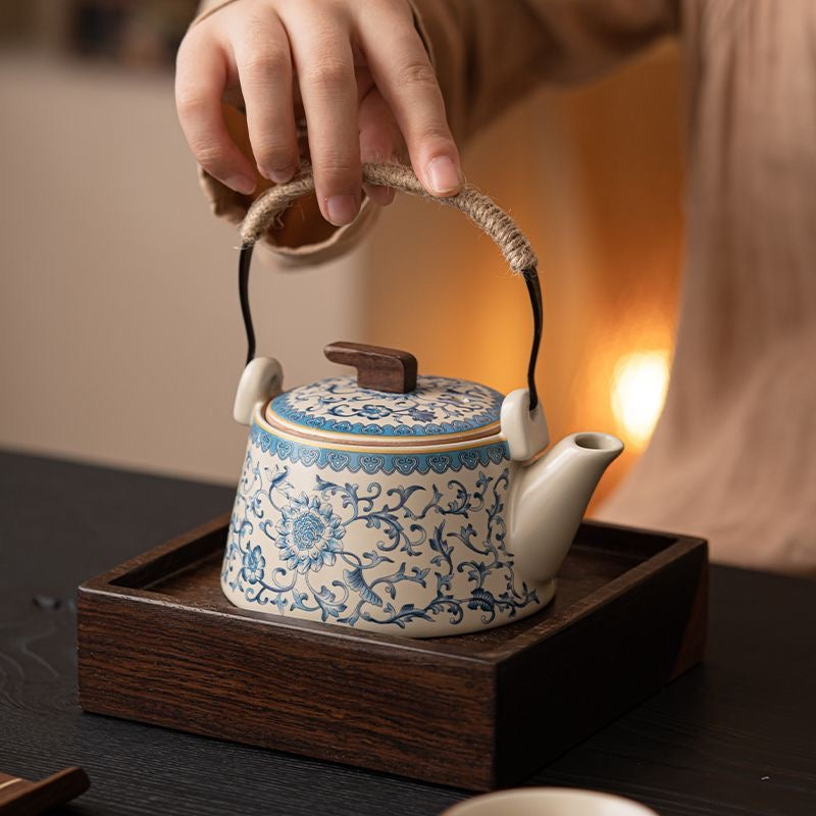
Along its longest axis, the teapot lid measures eight centimetres.
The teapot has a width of thirteen centimetres.
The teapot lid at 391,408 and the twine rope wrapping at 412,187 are seven centimetres apart.
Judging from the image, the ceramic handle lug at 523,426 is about two centimetres long.
